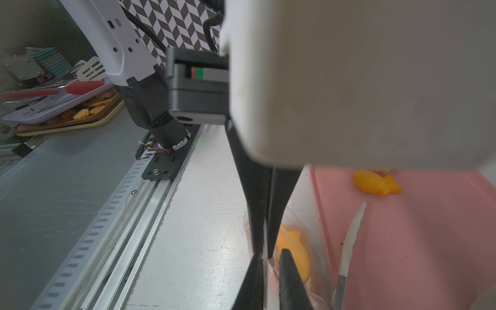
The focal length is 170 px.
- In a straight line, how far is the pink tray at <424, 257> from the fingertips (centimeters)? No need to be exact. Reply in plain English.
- From the fingertips, the distance to the pink tray at <424, 257> comes to 21 cm.
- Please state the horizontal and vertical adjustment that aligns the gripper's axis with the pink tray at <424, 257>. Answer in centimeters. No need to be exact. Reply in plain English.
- The sideways and vertical offset from the gripper's axis to the pink tray at <424, 257> is 18 cm right and 9 cm down.
